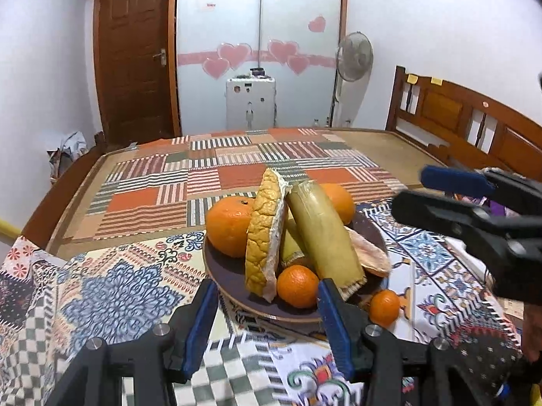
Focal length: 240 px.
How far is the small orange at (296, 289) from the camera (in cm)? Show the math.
Physical size ≈ 3.3 cm
Edge pixels: (294, 306), (300, 265)
Apparent size = √((300 − 294)² + (306 − 265)²) = 41 px
Distance from the camera = focal length × physical size / apparent size = 240 × 3.3 / 41 = 19.3 cm
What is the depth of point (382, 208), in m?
0.34
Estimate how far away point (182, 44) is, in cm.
142.2
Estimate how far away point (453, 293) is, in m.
0.21
